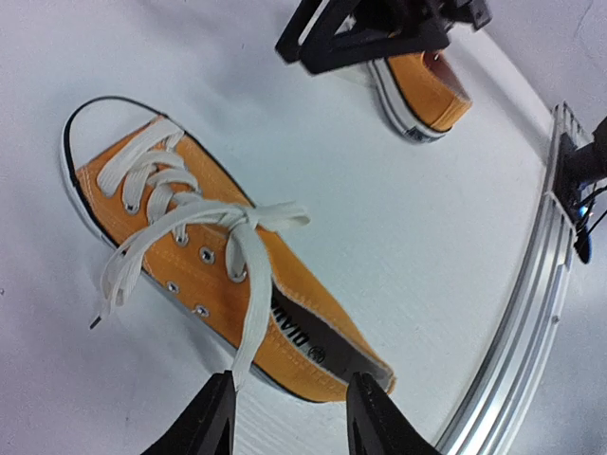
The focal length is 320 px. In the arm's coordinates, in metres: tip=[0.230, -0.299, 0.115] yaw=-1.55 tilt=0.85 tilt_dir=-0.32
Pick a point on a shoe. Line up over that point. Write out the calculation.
Shoe: at (424, 99)
Spot straight below the gripper: (253, 366)
Gap right in the image: about 0.139 m
Gap up in the image: about 0.203 m
Image right, in the arm's axes = (cos(yaw), sin(yaw)) = (cos(-1.55), sin(-1.55)) = (0.021, -1.000)
Image up, in the arm's axes = (-sin(yaw), cos(yaw)) = (1.000, 0.021)
Move = gap right * image right + gap up * image up = 0.139 * (0.021, -1.000) + 0.203 * (1.000, 0.021) = (0.206, -0.135) m
New position = tip + move = (0.230, -0.299) + (0.206, -0.135) = (0.436, -0.434) m
Distance to move = sqrt(0.206^2 + (-0.135)^2) = 0.246 m
Lined up before the move (within 0.02 m)? 0.246 >= 0.02, so no
